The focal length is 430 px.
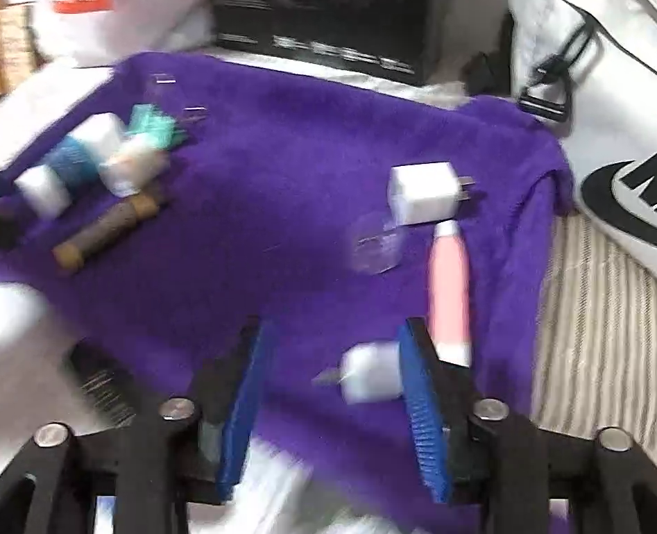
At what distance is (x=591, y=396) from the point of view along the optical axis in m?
0.178

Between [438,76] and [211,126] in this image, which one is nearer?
[211,126]

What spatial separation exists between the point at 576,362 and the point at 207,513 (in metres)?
0.189

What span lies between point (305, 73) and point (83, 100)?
19.1 cm

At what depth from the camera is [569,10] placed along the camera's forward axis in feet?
0.566

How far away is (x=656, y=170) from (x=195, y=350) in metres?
0.250

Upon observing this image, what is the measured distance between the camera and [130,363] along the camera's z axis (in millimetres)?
191

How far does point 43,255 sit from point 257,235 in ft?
0.462

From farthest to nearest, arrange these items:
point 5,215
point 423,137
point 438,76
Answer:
point 438,76 → point 423,137 → point 5,215

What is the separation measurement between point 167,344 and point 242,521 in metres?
0.092

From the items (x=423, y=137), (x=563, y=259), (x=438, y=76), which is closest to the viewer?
(x=563, y=259)

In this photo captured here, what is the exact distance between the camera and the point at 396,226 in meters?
0.237

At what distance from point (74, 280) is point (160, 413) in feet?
0.598

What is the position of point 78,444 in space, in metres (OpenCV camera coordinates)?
(-0.050, 0.037, 0.070)

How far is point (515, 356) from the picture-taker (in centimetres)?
15.9

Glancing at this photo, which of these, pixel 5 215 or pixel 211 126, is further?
pixel 211 126

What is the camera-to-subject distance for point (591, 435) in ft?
0.546

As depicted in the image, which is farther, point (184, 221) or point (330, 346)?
point (184, 221)

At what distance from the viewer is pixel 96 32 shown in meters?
0.320

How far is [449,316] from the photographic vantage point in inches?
7.51

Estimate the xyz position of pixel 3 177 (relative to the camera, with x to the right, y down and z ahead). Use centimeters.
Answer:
(-22.4, -5.4, 22.6)

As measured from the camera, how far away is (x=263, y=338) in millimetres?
109

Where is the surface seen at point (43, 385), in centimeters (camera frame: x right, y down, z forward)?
(-15.1, 6.7, 18.5)
